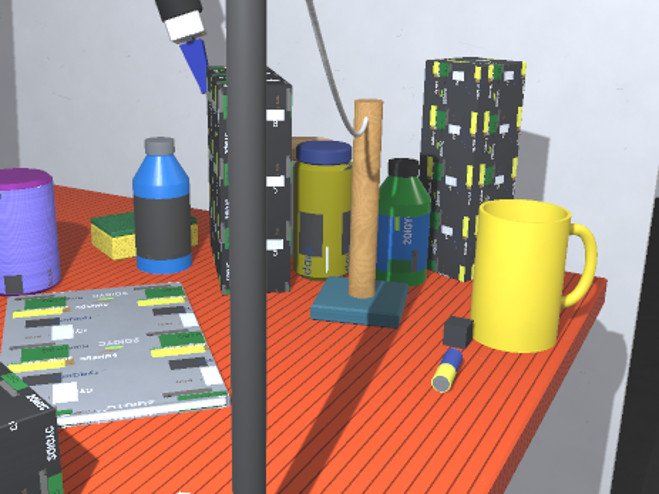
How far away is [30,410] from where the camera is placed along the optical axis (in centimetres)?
43.0

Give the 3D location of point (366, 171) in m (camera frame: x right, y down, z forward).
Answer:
(0.032, -0.065, 0.713)

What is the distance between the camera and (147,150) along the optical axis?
0.82m

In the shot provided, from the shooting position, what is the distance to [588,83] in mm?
1075

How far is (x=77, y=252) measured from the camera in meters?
0.90

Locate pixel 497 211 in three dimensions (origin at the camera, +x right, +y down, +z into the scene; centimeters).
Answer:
(14.4, -3.1, 71.6)

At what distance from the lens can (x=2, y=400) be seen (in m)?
0.44

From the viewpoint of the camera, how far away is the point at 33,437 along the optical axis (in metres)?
0.43

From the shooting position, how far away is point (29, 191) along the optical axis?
29.22 inches

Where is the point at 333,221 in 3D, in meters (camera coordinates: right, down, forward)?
(0.004, -0.025, 0.807)

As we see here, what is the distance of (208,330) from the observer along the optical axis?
2.323 ft

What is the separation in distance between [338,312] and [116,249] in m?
0.28

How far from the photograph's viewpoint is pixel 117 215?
0.92 m

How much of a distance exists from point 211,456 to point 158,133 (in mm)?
969
